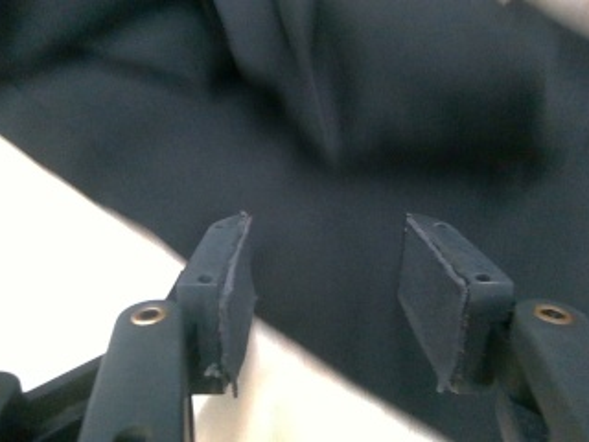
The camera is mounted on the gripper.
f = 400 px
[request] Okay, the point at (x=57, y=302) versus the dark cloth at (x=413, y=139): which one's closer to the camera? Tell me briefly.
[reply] Closer: the point at (x=57, y=302)
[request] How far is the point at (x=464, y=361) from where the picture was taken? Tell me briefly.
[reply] 74 millimeters.
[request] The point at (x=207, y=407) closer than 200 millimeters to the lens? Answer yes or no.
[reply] Yes
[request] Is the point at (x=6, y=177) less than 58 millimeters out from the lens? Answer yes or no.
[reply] No
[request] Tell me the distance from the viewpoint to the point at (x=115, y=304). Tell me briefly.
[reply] 112 millimeters, roughly.
